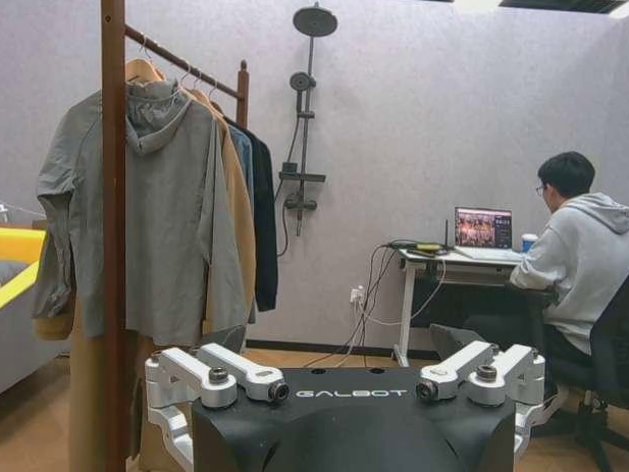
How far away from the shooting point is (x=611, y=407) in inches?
83.04

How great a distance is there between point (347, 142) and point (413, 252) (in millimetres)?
815

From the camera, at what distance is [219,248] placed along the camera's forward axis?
103.6 cm

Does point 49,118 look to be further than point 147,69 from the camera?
Yes

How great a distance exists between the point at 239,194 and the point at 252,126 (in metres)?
1.423

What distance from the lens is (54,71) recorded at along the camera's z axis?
2.430 meters

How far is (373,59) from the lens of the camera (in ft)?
7.920

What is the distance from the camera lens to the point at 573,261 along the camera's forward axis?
1.511m

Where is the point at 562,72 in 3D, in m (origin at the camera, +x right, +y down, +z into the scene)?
(1.503, -0.990, 2.416)

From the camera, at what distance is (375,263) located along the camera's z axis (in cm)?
254.3

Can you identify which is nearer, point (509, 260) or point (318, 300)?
point (509, 260)

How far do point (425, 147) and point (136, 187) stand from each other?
1.856 metres

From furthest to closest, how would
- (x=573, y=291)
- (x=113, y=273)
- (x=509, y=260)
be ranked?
(x=509, y=260) > (x=573, y=291) > (x=113, y=273)

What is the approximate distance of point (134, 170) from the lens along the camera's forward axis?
107.2cm

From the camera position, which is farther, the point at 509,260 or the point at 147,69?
the point at 509,260

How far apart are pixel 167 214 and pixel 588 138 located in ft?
8.433

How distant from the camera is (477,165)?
2481 mm

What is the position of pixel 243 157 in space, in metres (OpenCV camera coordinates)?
(-0.228, -0.251, 1.293)

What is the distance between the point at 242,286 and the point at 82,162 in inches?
21.61

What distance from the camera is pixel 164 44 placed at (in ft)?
7.803

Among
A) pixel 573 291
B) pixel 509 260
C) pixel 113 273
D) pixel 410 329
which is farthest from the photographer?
pixel 410 329

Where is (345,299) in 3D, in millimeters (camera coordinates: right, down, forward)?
(197, 407, 2577)

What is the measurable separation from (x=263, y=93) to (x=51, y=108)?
1299 mm
